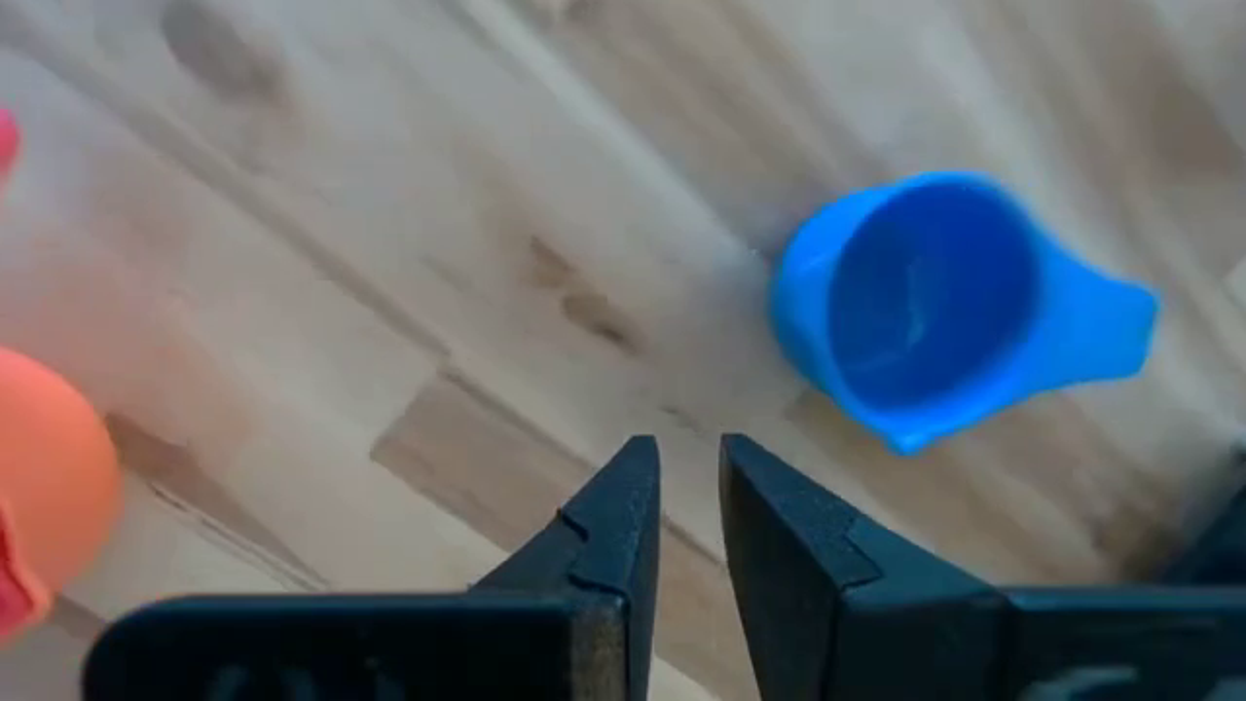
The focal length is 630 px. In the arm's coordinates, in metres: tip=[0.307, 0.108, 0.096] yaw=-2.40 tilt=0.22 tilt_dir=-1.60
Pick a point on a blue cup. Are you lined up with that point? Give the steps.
Blue cup: pixel (941, 314)
Where the gripper would land: (617, 343)
Offset right in the image ≈ 0.111 m
Offset up in the image ≈ 0.009 m
Image right, in the arm's axes = (cos(yaw), sin(yaw)) = (cos(-2.40), sin(-2.40)) = (-0.737, -0.675)
Image up, in the arm's axes = (-sin(yaw), cos(yaw)) = (0.675, -0.737)
Move = offset right × image right + offset up × image up = 0.111 × (-0.737, -0.675) + 0.009 × (0.675, -0.737) = (-0.076, -0.082) m
New position = tip + move = (0.307, 0.108) + (-0.076, -0.082) = (0.231, 0.026) m
Length of the move = √((-0.076)² + (-0.082)²) = 0.112 m
Lined up (within 0.02 m)? 0.112 ≥ 0.02, so no
